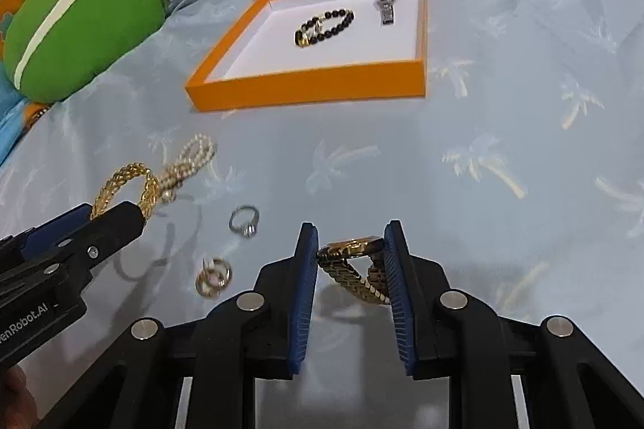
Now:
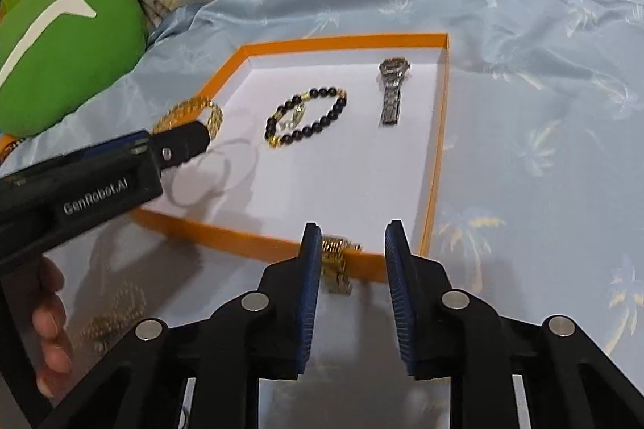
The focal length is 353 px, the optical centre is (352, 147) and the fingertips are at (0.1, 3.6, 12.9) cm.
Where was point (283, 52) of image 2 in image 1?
out of view
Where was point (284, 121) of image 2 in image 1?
[308, 32]
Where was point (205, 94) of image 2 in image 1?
[233, 33]
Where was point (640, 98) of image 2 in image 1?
out of view
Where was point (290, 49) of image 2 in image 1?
out of view
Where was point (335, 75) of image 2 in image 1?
[342, 4]
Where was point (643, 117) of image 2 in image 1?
[576, 6]
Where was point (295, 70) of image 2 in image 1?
[309, 5]
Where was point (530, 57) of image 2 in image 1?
out of view
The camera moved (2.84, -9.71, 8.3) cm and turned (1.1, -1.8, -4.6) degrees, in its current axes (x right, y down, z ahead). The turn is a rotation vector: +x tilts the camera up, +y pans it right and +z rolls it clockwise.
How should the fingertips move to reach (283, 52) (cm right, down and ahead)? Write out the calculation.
Same point in image 1: out of view, so can't triangulate
Estimated depth ≈ 33.3 cm
Right of the camera ≈ -6.8 cm
Down from the camera ≈ -9.4 cm
From the fingertips = (right, down, depth) - fingertips = (-6.8, -9.4, 33.3) - (0.1, 3.6, 12.9) = (-6.9, -13.0, 20.4) cm
Is that point where the fingertips would close? no
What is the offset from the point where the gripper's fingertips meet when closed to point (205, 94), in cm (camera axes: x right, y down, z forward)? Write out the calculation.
Same point in image 1: (233, 33)
Lens distortion: too large to triangulate
Estimated depth ≈ 29.8 cm
Right of the camera ≈ -13.3 cm
Down from the camera ≈ -4.8 cm
From the fingertips = (right, down, depth) - fingertips = (-13.3, -4.8, 29.8) - (0.1, 3.6, 12.9) = (-13.4, -8.4, 16.9) cm
Is that point where the fingertips would close? no
